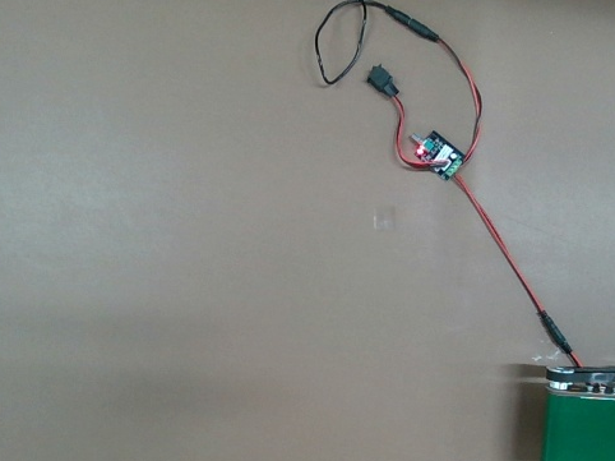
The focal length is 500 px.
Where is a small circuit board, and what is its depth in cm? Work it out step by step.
Position in the image: (435, 150)
Edges: (414, 134), (457, 170)
Size in pixels = √((457 - 414)² + (170 - 134)²) = 56 px
Actual size ≈ 6.5 cm
Depth = focal length · actual size / size in pixels = 500 · 6.5 / 56 = 58.0 cm
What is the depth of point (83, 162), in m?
0.56
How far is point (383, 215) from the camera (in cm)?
57.5
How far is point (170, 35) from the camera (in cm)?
55.6
